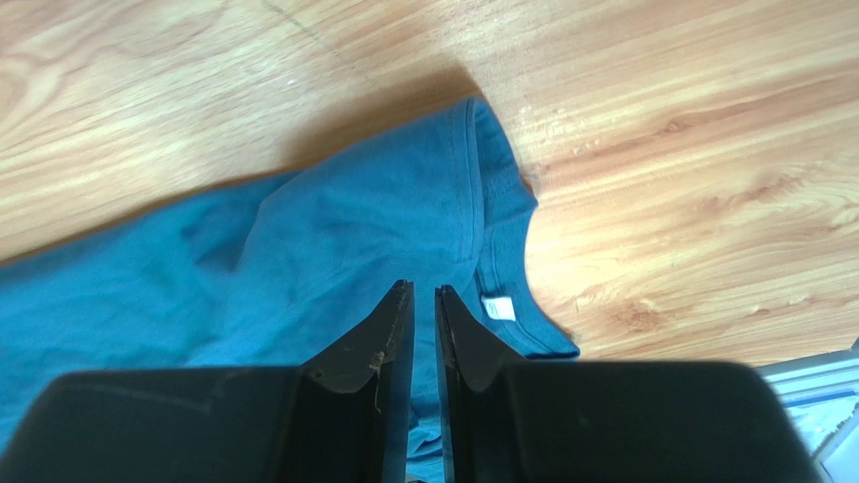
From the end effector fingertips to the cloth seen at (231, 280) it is 11 centimeters.
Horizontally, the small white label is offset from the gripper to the right.
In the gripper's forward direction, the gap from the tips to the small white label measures 5 centimeters.
